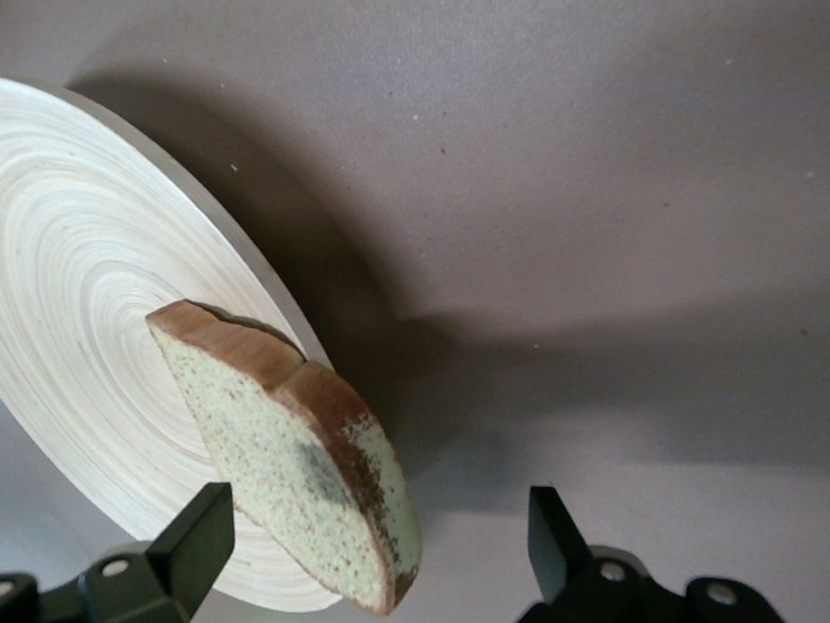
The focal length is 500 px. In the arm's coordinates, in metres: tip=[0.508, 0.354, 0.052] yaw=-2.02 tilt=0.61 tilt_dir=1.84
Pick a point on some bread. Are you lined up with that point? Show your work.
Bread: pixel (291, 447)
Going straight down, the gripper lands at: (385, 496)
Offset right in the image ≈ -0.031 m
Offset up in the image ≈ 0.014 m
Image right, in the arm's axes = (cos(yaw), sin(yaw)) = (cos(-2.02), sin(-2.02)) = (-0.434, -0.901)
Image up, in the arm's axes = (-sin(yaw), cos(yaw)) = (0.901, -0.434)
Move = offset right × image right + offset up × image up = -0.031 × (-0.434, -0.901) + 0.014 × (0.901, -0.434) = (0.026, 0.022) m
Goal = tip + move = (0.508, 0.354) + (0.026, 0.022) = (0.534, 0.376) m
Length of the move = √(0.026² + 0.022²) = 0.034 m
Lined up (within 0.02 m)? 0.034 ≥ 0.02, so no
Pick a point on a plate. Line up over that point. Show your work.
Plate: pixel (91, 326)
Going straight down, the gripper lands at: (385, 496)
Offset right in the image ≈ -0.213 m
Offset up in the image ≈ -0.009 m, after correcting for the viewing angle (in raw pixels, the point is above the landing spot)
Image right, in the arm's axes = (cos(yaw), sin(yaw)) = (cos(-2.02), sin(-2.02)) = (-0.434, -0.901)
Image up, in the arm's axes = (-sin(yaw), cos(yaw)) = (0.901, -0.434)
Move = offset right × image right + offset up × image up = -0.213 × (-0.434, -0.901) + (-0.009) × (0.901, -0.434) = (0.084, 0.196) m
Goal = tip + move = (0.508, 0.354) + (0.084, 0.196) = (0.592, 0.550) m
Length of the move = √(0.084² + 0.196²) = 0.213 m
Lined up before the move (within 0.02 m)? 0.213 ≥ 0.02, so no
